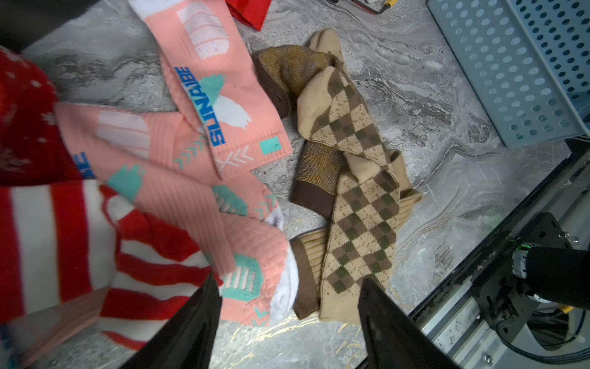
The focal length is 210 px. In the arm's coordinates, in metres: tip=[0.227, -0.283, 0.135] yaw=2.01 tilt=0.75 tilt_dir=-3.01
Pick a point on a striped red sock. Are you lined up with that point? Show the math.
Striped red sock: at (63, 239)
Spot straight below the gripper: (263, 262)
Gap right in the image ≈ -0.132 m
Gap up in the image ≈ 0.021 m
Image right, in the arm's axes = (cos(yaw), sin(yaw)) = (cos(2.01), sin(2.01)) = (-0.425, 0.905)
Image up, in the arm's axes = (-sin(yaw), cos(yaw)) = (-0.905, -0.425)
Move = gap right × image right + gap up × image up = -0.132 × (-0.425, 0.905) + 0.021 × (-0.905, -0.425) = (0.037, -0.128) m
Target = tip + move = (0.227, -0.283) + (0.037, -0.128) = (0.264, -0.411) m
Distance to move = √(0.037² + (-0.128)²) = 0.133 m
Lined up (within 0.02 m)? 0.133 ≥ 0.02, so no
